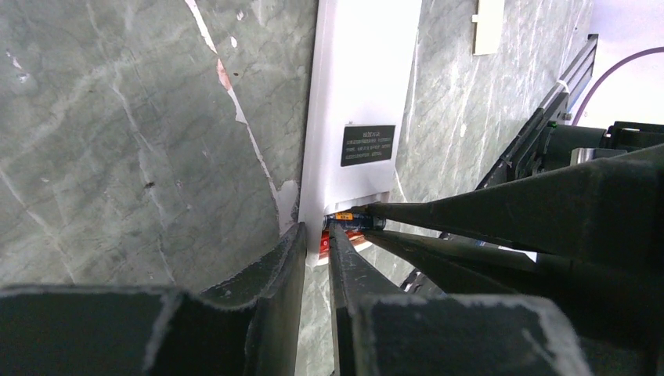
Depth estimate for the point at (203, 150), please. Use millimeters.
117mm.
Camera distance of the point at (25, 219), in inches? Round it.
3in.
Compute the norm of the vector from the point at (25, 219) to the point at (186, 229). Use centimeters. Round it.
4cm.
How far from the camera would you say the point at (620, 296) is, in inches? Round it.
3in.
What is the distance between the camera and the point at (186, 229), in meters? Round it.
0.12m.
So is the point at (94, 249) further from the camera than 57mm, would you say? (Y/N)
Y.
